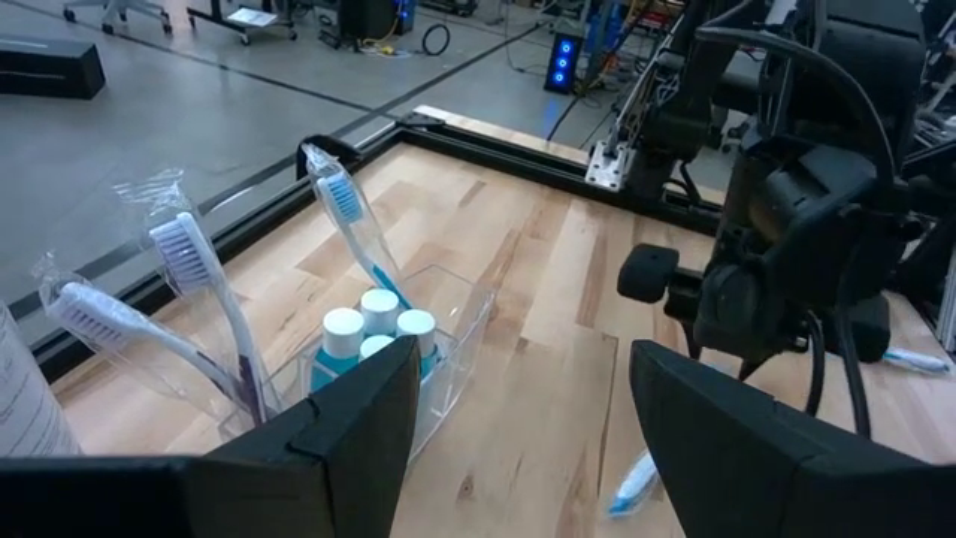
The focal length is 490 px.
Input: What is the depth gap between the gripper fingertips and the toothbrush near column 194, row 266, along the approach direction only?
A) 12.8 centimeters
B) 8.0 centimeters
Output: B
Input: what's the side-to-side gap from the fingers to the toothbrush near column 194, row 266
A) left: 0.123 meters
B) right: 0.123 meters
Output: A
